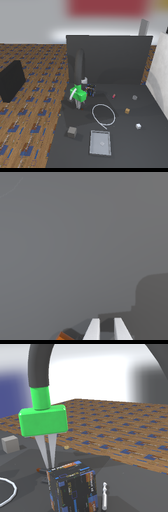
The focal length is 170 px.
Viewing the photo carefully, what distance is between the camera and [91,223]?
0.348ft

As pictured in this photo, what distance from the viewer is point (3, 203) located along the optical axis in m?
0.111

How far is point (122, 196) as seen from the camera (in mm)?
101

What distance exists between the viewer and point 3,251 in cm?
11.6

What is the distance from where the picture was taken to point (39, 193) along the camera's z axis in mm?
108

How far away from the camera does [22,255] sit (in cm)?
11.5

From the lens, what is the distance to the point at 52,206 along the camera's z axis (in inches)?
4.24

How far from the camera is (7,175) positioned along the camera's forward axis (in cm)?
10.8

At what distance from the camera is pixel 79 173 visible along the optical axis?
0.103 meters
